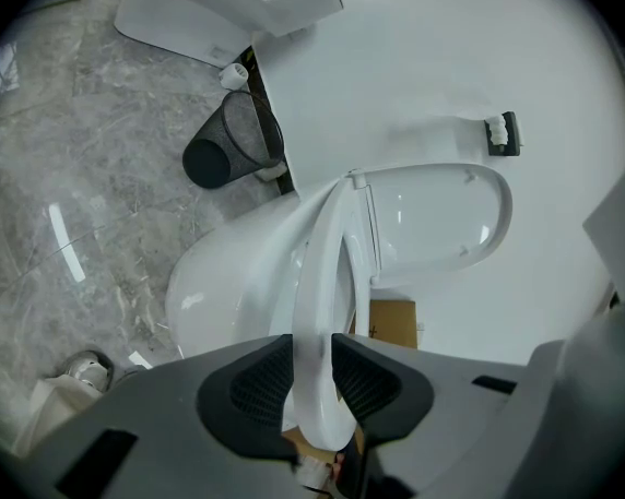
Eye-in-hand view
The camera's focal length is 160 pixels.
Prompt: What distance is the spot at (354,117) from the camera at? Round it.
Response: About 23 in from the camera.

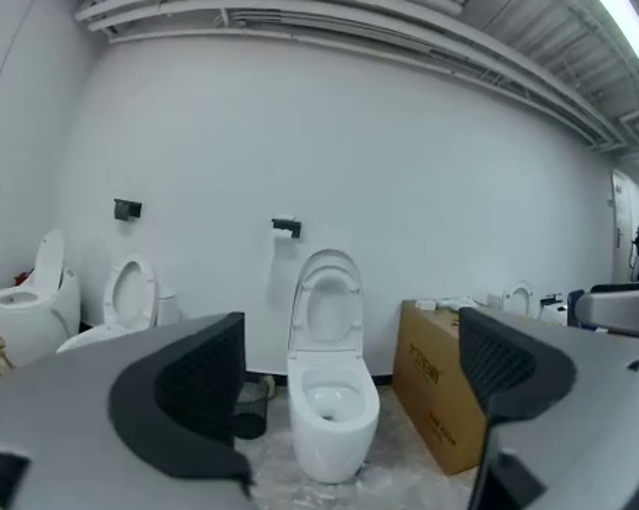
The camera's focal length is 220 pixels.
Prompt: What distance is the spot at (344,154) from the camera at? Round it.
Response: About 52 in from the camera.

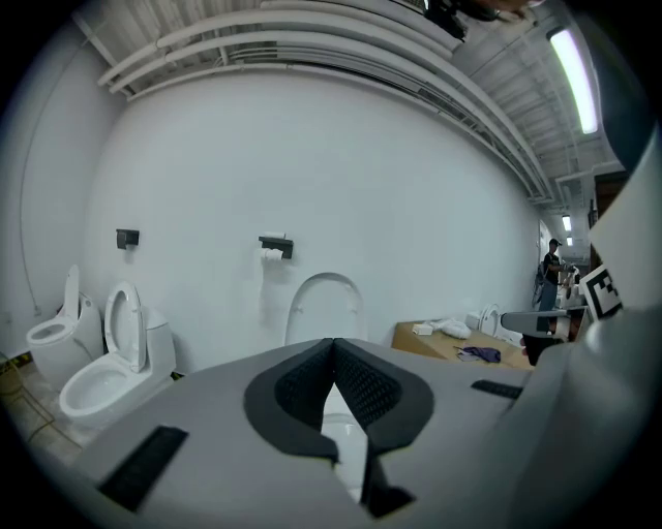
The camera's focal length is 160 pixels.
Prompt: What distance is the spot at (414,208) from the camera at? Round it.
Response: About 38 in from the camera.

